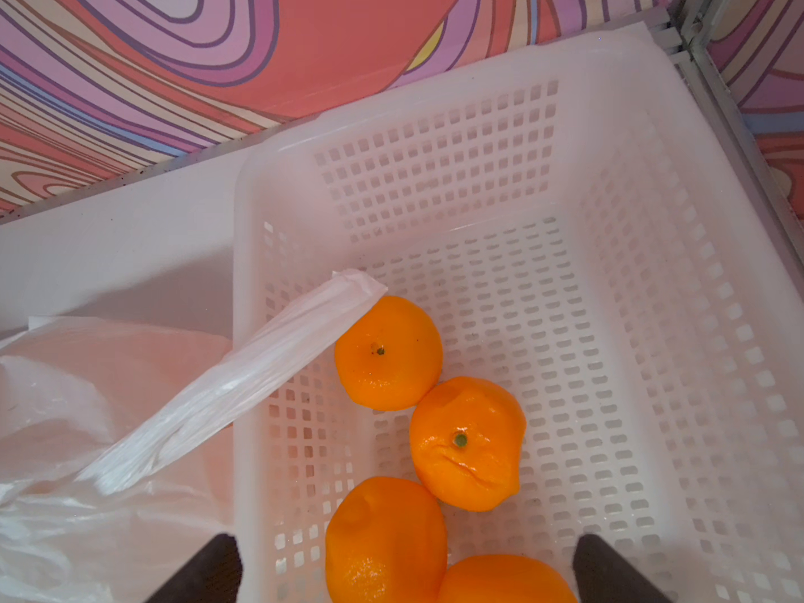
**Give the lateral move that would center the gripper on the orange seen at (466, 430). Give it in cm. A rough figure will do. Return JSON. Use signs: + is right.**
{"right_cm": 3}

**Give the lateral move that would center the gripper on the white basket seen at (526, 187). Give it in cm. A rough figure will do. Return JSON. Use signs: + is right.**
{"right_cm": 9}

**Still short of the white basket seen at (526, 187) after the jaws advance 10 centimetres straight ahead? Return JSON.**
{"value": true}

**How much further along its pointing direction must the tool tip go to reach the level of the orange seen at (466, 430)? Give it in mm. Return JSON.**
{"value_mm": 116}

